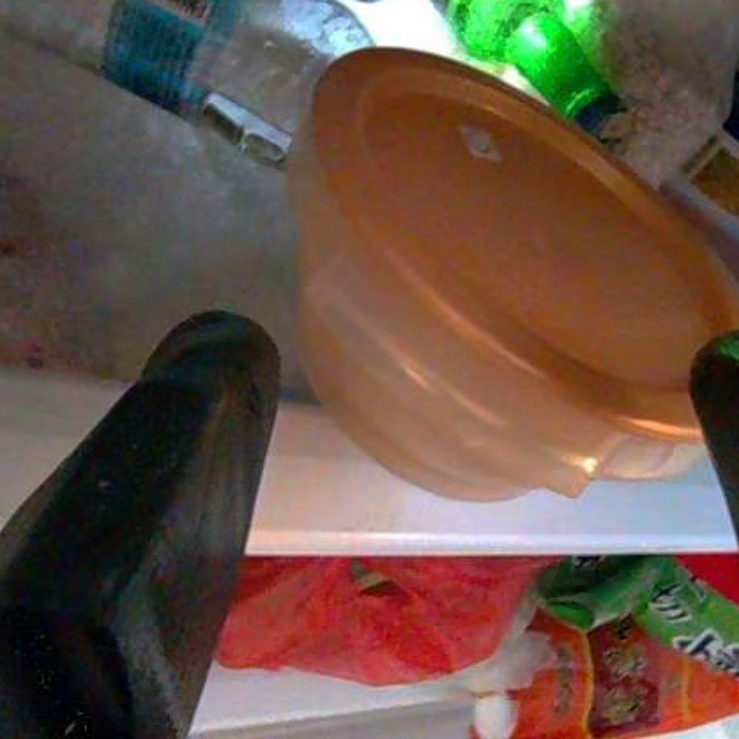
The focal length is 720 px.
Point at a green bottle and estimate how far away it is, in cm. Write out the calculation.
Position in the image: (506, 6)
Edges: (470, 52), (564, 12)
Span in pixels = sqrt((564 - 470)^2 + (52 - 12)^2) = 102 px
Physical span: about 5.1 cm
Distance from the camera = focal length * physical span / span in pixels = 720 * 5.1 / 102 = 36.0 cm
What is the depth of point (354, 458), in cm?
16.2
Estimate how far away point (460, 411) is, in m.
0.129
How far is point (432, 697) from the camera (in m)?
0.355
